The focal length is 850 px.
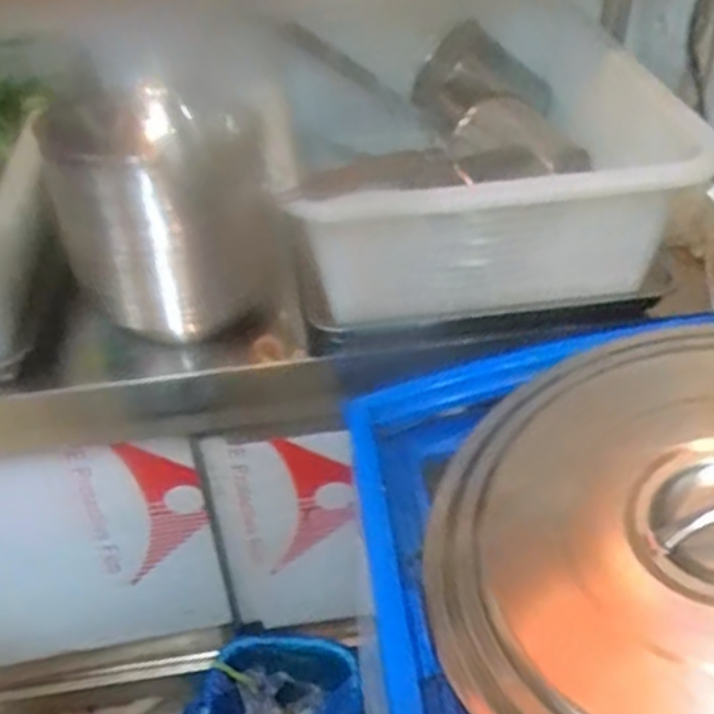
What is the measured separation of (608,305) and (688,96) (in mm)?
279

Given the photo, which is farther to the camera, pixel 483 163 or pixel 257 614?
pixel 257 614

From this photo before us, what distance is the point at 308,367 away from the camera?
0.893 m

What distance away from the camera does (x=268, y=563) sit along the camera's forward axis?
113.9 centimetres

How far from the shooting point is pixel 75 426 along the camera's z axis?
3.062 feet

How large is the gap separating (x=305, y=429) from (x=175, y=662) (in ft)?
1.690

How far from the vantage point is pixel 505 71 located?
41.29 inches

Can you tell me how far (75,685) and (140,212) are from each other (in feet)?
2.651

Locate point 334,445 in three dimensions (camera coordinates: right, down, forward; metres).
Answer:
(-0.026, 0.102, 0.988)

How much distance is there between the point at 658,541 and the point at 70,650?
906 mm

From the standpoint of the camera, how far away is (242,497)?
105.1 cm

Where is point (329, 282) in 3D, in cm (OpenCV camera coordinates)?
(-2.6, -7.2, 81.2)

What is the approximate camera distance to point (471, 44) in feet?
3.387

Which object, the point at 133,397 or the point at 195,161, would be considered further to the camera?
the point at 133,397

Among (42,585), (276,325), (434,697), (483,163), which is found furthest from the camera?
(42,585)

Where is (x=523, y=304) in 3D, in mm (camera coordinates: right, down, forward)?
(170, -54, 865)

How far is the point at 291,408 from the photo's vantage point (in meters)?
0.934

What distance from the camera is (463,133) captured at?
1004 millimetres

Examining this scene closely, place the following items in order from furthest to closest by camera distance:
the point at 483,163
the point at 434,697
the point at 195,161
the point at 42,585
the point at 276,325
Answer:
1. the point at 42,585
2. the point at 483,163
3. the point at 276,325
4. the point at 195,161
5. the point at 434,697

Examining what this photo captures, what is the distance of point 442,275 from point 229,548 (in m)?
0.510

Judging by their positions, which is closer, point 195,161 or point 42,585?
point 195,161

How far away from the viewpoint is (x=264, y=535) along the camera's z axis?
110.5 centimetres

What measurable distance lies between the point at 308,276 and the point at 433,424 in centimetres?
19.5
